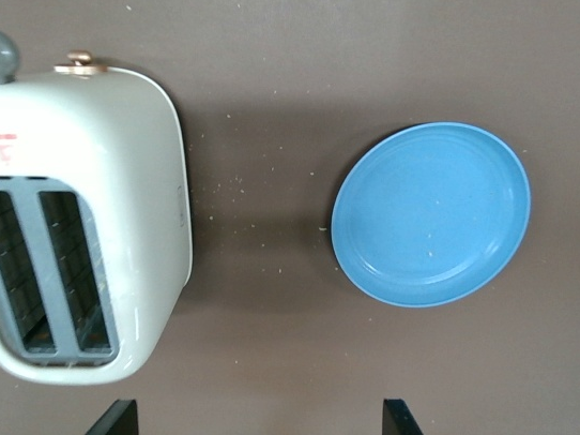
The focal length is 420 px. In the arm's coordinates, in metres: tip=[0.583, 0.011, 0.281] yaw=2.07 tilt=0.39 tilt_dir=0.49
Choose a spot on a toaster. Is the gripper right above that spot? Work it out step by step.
Toaster: pixel (66, 235)
Spot straight below the gripper: (277, 182)
Gap right in the picture ≈ -0.145 m
Gap up in the picture ≈ 0.010 m, ignoring height (the point only appears below the landing spot because of the viewpoint)
Picture right, in the arm's axes = (cos(yaw), sin(yaw)) = (cos(2.07), sin(2.07)) = (-0.479, 0.878)
Picture up, in the arm's axes = (-sin(yaw), cos(yaw)) = (-0.878, -0.479)
Move = gap right × picture right + gap up × picture up = -0.145 × (-0.479, 0.878) + 0.010 × (-0.878, -0.479) = (0.061, -0.132) m
New position = tip + move = (0.583, 0.011) + (0.061, -0.132) = (0.644, -0.121) m
Distance to move = √(0.061² + (-0.132)²) = 0.145 m
Lined up (within 0.02 m)? 0.145 ≥ 0.02, so no
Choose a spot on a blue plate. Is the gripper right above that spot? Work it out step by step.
Blue plate: pixel (430, 214)
Spot straight below the gripper: (277, 182)
Gap right in the picture ≈ 0.159 m
Gap up in the picture ≈ -0.037 m
Picture right, in the arm's axes = (cos(yaw), sin(yaw)) = (cos(2.07), sin(2.07)) = (-0.479, 0.878)
Picture up, in the arm's axes = (-sin(yaw), cos(yaw)) = (-0.878, -0.479)
Move = gap right × picture right + gap up × picture up = 0.159 × (-0.479, 0.878) + (-0.037) × (-0.878, -0.479) = (-0.044, 0.157) m
New position = tip + move = (0.583, 0.011) + (-0.044, 0.157) = (0.539, 0.168) m
Distance to move = √((-0.044)² + 0.157²) = 0.163 m
Lined up (within 0.02 m)? 0.163 ≥ 0.02, so no
